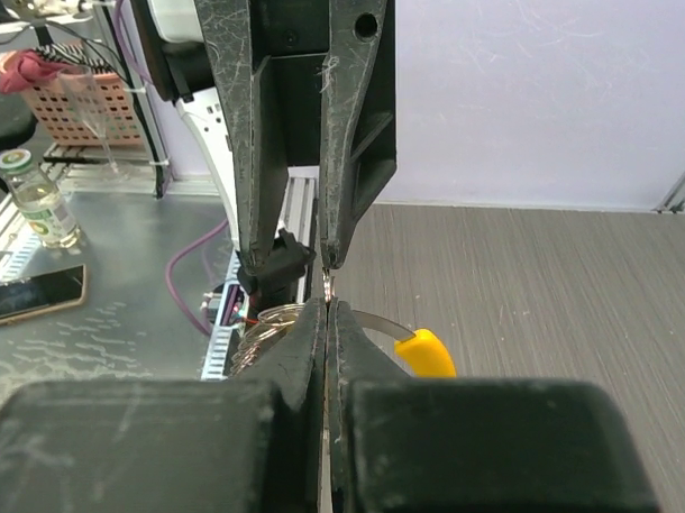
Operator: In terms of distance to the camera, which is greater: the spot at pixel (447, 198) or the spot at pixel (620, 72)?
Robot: The spot at pixel (447, 198), I'd say.
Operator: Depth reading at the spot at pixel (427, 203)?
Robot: Close to 0.855 m.
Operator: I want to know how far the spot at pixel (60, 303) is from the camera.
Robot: The depth is 0.648 m.
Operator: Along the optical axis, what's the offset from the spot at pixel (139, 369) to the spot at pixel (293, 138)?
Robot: I'd say -0.398 m.
